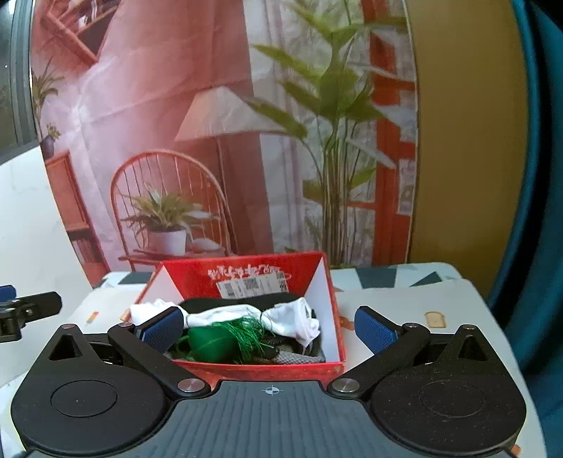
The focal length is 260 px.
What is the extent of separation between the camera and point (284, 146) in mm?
616

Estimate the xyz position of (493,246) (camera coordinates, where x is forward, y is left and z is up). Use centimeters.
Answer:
(60.3, -71.1, -0.4)

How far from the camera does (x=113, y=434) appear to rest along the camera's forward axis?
0.112ft

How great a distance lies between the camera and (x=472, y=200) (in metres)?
0.564

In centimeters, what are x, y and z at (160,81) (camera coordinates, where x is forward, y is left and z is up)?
(55.2, 28.7, 43.4)

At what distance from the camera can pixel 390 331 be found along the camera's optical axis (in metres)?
0.093

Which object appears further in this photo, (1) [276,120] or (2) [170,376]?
(1) [276,120]

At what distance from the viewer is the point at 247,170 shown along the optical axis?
0.659 m

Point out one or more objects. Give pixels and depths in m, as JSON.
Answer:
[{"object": "white cloth", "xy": [291, 319], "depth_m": 0.320}, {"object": "white tablecloth", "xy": [415, 296], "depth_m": 0.493}, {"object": "red box", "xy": [318, 369], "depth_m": 0.256}]

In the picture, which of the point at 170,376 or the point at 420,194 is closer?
the point at 170,376

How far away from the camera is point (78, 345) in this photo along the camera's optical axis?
64mm

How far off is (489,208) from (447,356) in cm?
78.8

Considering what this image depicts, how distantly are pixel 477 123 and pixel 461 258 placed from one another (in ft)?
1.342

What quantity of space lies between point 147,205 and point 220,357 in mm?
609

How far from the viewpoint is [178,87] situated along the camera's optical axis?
55.9 cm

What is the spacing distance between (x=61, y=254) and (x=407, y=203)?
1.425 m

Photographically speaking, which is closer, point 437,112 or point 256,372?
point 256,372

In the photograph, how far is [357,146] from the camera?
0.583 meters
